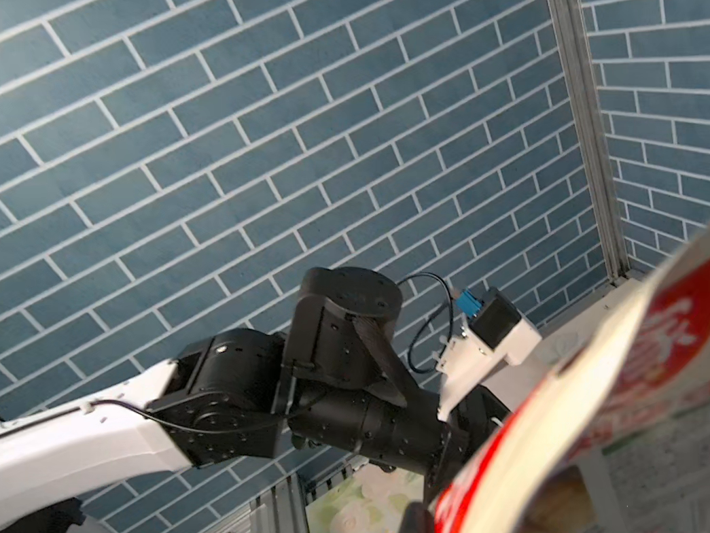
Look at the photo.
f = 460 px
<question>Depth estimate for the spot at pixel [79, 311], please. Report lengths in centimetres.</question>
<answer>~65.3 cm.</answer>
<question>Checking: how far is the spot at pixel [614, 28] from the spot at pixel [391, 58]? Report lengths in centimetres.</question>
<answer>~33.3 cm.</answer>
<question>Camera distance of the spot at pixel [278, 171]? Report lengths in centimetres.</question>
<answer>~65.2 cm.</answer>
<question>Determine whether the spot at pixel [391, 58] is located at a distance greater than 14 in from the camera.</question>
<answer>Yep.</answer>
